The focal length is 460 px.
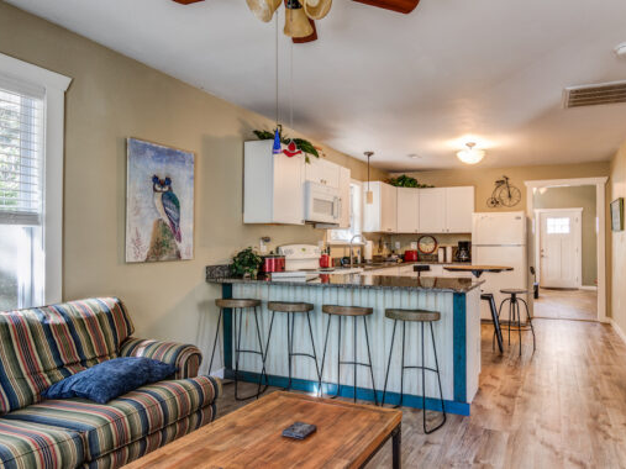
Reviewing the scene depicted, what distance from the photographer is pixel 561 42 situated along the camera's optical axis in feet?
9.34

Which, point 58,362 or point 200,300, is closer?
point 58,362

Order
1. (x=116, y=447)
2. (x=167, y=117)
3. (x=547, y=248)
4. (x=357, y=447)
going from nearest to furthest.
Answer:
(x=357, y=447)
(x=116, y=447)
(x=167, y=117)
(x=547, y=248)

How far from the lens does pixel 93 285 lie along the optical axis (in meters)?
2.94

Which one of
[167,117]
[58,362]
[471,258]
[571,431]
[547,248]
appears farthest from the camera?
[547,248]

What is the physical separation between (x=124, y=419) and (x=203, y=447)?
576mm

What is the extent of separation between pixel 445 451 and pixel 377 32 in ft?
8.27

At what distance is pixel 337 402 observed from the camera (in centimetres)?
216

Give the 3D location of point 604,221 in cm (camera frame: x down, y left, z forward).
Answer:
(-19, -437, 682)

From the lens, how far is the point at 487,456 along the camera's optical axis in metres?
2.61

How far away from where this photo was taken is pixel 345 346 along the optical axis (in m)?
3.65

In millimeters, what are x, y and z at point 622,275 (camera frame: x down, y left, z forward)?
(516, -3868, 5672)

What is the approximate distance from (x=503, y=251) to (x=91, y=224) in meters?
5.85

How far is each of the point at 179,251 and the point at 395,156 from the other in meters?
3.92

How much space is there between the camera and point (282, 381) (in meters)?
3.89

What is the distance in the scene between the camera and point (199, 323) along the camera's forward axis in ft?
12.7

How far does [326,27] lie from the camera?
2714 mm

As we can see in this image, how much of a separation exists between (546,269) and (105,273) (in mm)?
11353

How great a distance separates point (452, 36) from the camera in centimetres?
279

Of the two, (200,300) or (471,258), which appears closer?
(200,300)

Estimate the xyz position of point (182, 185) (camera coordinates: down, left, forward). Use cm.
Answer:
(-38, 102, 360)

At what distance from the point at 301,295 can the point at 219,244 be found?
0.87m

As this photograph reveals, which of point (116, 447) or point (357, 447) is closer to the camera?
point (357, 447)
